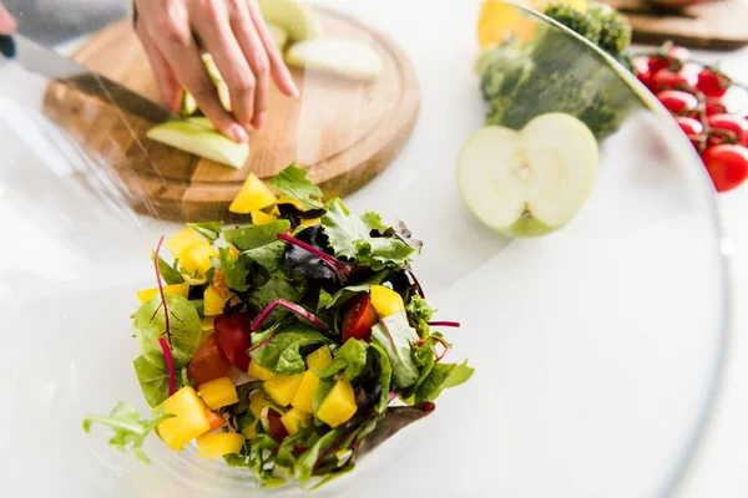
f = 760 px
Operator: distance camera the salad in bowl near (286, 336)
Robot: 34 cm
Operator: What's the length of the vector from the yellow bell pepper cube near (183, 418) to the apple wedge near (529, 174)?
Robot: 22 cm
Operator: From where the camera is, is the cherry tomato near (234, 338) the more distant one compared to the wooden cutting board near (287, 135)? Return a boolean.
Robot: false
Operator: Can you measure the wooden cutting board near (287, 135) to the green vegetable near (362, 239)?
Robot: 14 cm
